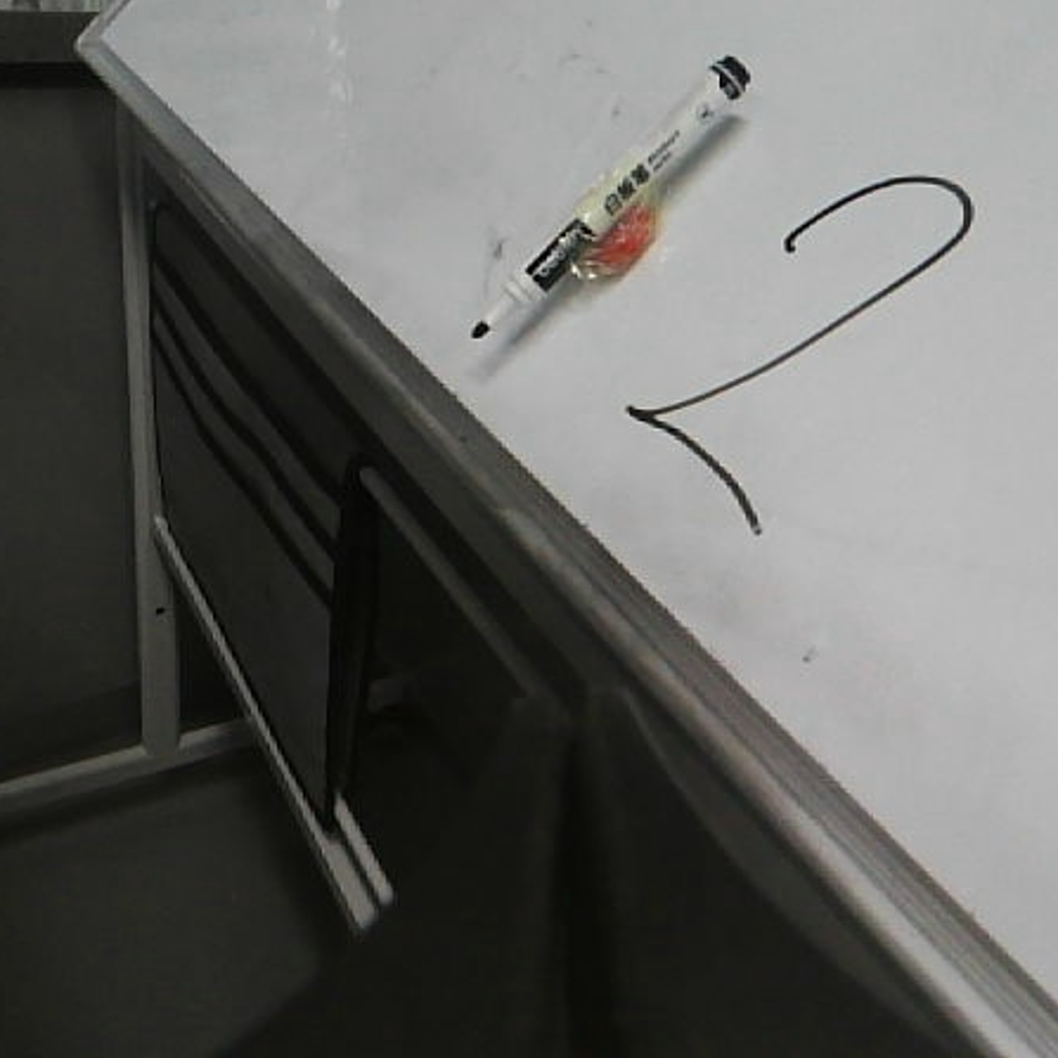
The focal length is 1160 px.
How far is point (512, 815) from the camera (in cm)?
11.3
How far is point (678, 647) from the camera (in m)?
0.35
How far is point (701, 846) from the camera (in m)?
0.11
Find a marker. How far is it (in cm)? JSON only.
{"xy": [723, 86], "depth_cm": 42.4}
